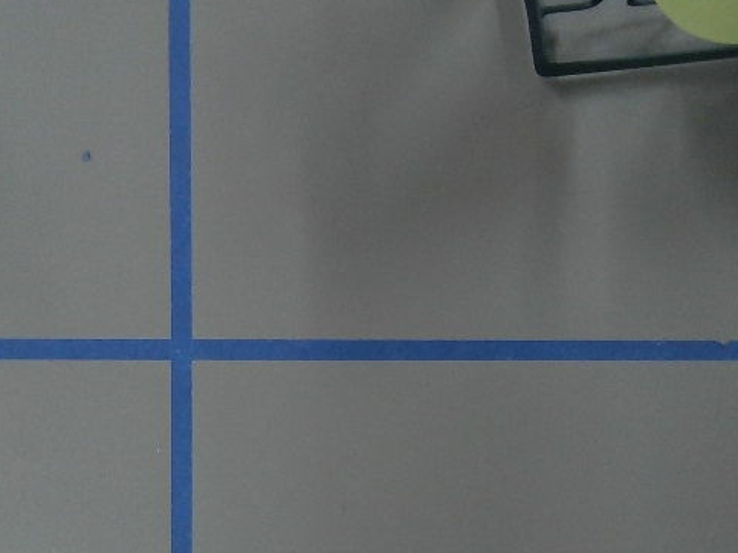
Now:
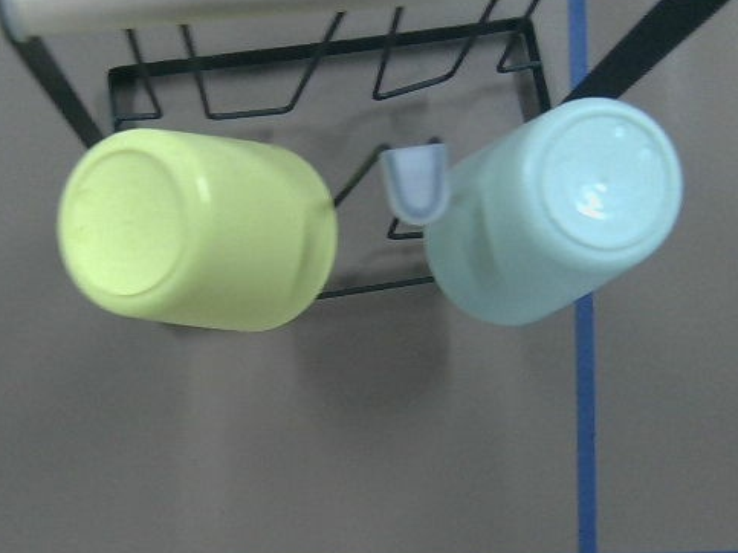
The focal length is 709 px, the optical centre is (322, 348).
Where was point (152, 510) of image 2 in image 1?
[536, 283]
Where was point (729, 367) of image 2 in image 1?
out of view
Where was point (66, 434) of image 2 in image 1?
[447, 201]
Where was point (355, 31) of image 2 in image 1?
out of view
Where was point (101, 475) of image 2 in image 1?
[484, 245]
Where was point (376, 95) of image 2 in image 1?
out of view
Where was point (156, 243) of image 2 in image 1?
out of view
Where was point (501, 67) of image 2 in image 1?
out of view
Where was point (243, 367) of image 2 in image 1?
[631, 133]
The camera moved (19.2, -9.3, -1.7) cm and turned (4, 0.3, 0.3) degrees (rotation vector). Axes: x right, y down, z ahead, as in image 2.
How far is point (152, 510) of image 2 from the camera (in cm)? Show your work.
Match in image 1: (536, 283)
Lens distortion: small
With the camera's turn undone = (536, 283) rotated by (-4, -0.3, -0.3) degrees = (531, 332)
Disparity in x = 531 - 152 = 379 px
Pixels from centre = 531 - 322 = 209 px
Depth = (focal length · move right - pixels from centre · move ahead) / disparity = (709 · 19.2 - 209 · (-1.7)) / 379 = (13612.8 - (-355.3)) / 379 = 13968.1 / 379 = 36.9 cm
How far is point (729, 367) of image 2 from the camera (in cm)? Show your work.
Match in image 1: out of view, so can't triangulate
Depth by eye ≈ 38.8 cm
